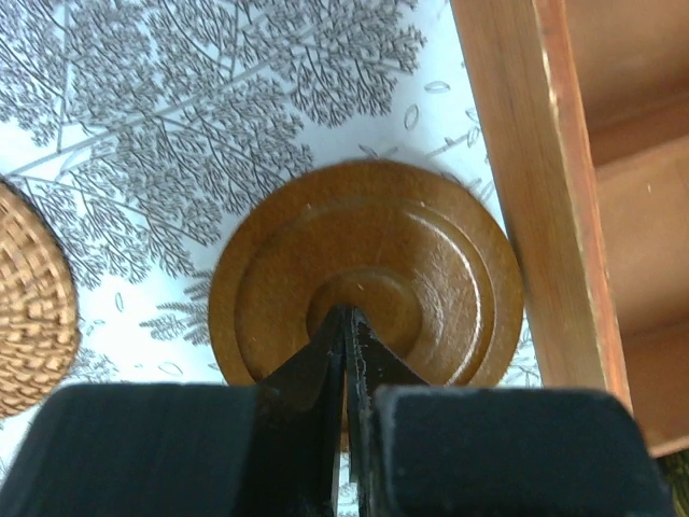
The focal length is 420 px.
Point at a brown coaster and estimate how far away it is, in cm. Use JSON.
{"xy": [385, 237], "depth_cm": 13.9}
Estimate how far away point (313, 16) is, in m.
0.127
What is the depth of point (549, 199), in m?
0.108
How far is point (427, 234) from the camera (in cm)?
13.8
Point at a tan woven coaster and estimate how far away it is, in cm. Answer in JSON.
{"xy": [39, 334], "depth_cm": 14.8}
